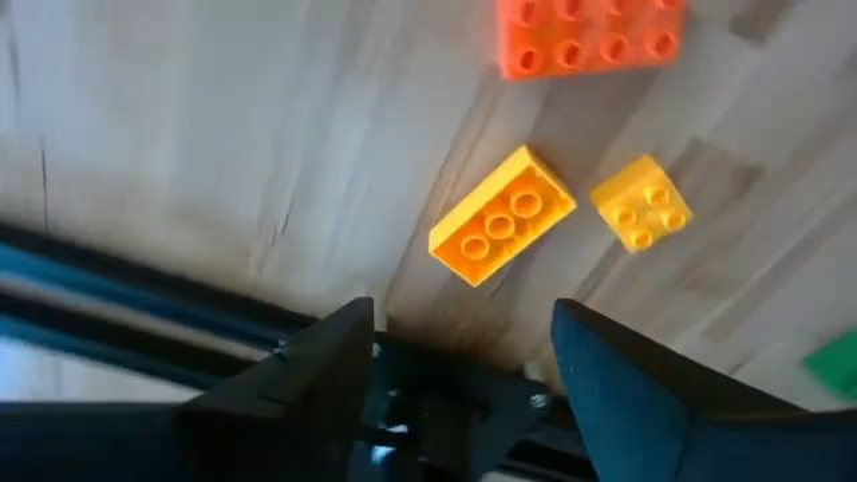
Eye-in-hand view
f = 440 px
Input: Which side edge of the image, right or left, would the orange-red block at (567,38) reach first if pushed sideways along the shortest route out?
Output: Right
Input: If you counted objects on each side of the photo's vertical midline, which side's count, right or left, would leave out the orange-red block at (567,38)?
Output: Left
